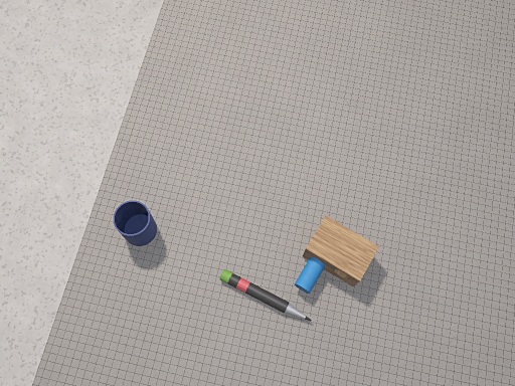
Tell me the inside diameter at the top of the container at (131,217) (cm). 4.0 cm
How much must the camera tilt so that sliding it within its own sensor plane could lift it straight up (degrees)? 71 deg
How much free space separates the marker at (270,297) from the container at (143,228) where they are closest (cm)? 10.0 cm
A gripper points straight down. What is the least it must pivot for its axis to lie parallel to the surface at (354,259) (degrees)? 90 deg
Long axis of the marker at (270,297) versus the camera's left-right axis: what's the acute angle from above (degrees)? 27 deg
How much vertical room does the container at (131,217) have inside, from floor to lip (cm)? 5.3 cm
